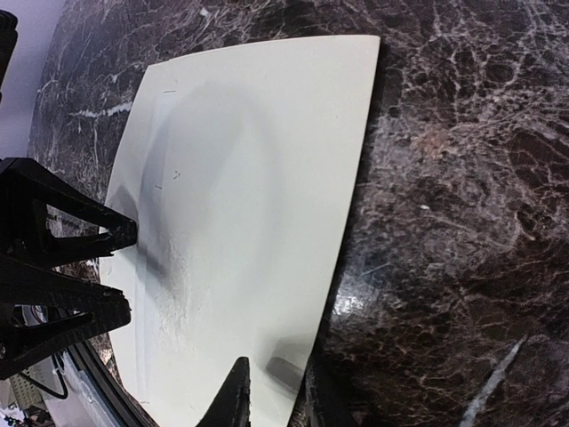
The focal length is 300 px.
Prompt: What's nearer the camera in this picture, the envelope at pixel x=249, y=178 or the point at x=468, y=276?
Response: The point at x=468, y=276.

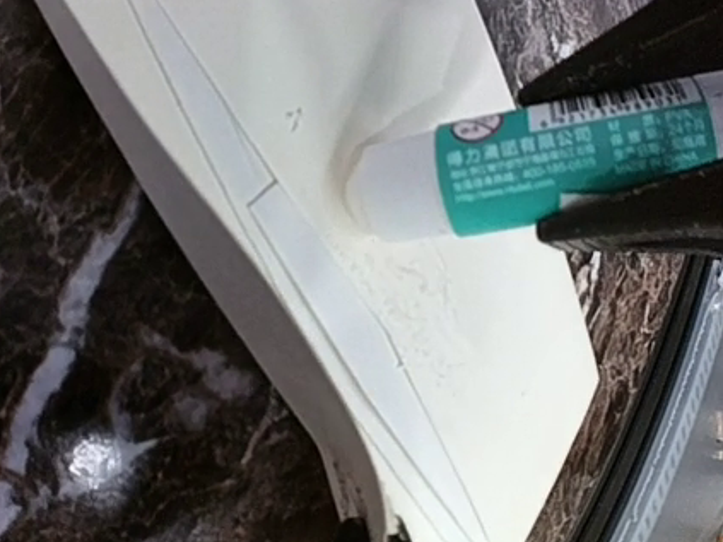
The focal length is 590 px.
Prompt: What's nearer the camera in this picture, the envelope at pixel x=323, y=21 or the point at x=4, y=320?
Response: The point at x=4, y=320.

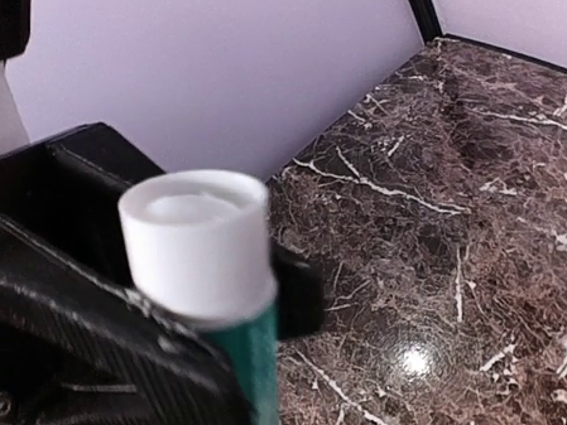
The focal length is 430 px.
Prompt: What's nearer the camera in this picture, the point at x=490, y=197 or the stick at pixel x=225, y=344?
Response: The stick at pixel x=225, y=344.

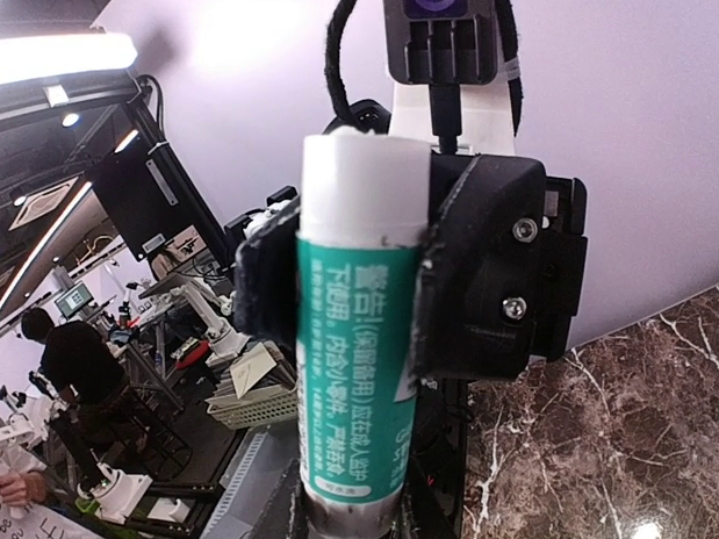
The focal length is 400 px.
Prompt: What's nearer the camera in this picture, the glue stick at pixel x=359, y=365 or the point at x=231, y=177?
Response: The glue stick at pixel x=359, y=365.

